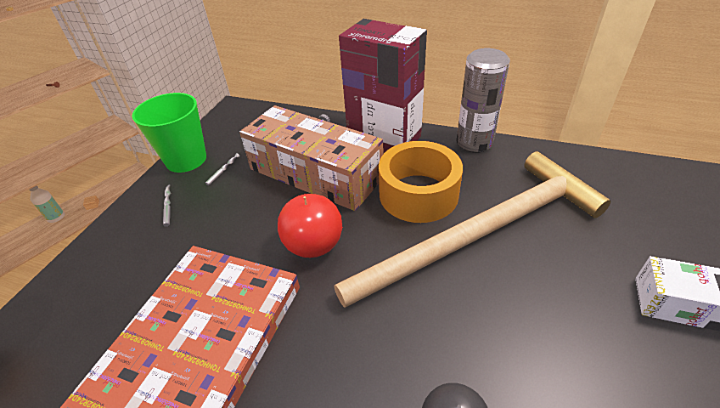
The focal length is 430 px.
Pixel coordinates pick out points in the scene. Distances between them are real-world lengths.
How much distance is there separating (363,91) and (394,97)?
46 mm

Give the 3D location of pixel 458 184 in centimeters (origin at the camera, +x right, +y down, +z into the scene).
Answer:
(11.6, -2.3, 50.7)

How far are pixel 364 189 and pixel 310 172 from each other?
7.2cm

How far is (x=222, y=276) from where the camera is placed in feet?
1.468

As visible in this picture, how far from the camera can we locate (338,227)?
0.465m

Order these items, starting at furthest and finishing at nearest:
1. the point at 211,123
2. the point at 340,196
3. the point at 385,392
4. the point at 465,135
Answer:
the point at 211,123, the point at 465,135, the point at 340,196, the point at 385,392

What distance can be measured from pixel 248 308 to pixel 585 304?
335 mm

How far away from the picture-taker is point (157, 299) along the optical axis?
431 millimetres

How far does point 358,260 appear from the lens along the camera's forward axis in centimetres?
48.3

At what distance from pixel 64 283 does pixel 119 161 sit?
5.871 feet

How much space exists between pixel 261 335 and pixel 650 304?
0.367 meters

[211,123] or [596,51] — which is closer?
[211,123]

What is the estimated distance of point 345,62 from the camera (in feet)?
1.836

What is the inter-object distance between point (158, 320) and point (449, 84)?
2.248 m

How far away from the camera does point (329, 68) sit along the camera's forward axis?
262.0 cm

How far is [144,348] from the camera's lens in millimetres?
393

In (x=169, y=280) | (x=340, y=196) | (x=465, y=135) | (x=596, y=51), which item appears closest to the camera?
(x=169, y=280)

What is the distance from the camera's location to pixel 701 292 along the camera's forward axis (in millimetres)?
387

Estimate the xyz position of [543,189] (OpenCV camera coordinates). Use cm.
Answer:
(22.1, -1.8, 51.4)

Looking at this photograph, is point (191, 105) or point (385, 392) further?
point (191, 105)

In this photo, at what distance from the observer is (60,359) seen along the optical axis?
16.35 inches

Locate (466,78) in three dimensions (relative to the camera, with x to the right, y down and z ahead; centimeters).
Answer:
(13.7, -16.1, 55.0)
